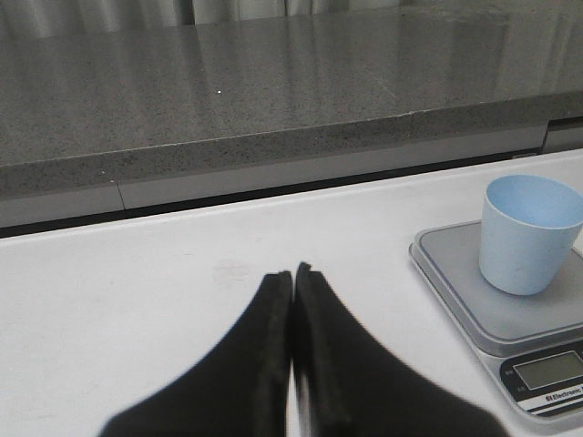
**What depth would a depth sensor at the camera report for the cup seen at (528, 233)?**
13.3 in

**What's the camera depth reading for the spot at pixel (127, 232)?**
21.3 in

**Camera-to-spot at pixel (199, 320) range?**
16.7 in

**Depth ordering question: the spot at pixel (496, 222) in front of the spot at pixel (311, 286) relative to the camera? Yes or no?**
No

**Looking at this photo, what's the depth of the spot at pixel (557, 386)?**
13.0 in

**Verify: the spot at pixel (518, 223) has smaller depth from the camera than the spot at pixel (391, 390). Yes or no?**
No

